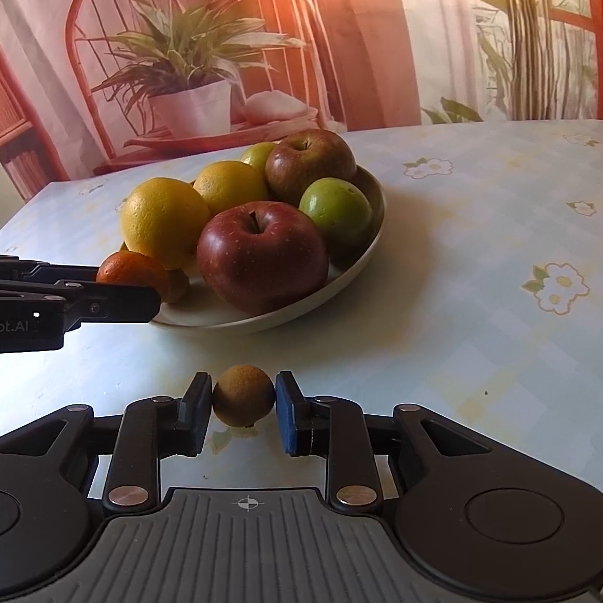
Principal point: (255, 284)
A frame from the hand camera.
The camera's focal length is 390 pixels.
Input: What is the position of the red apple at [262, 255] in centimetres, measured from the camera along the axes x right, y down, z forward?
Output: (0.9, -1.7, 18.0)
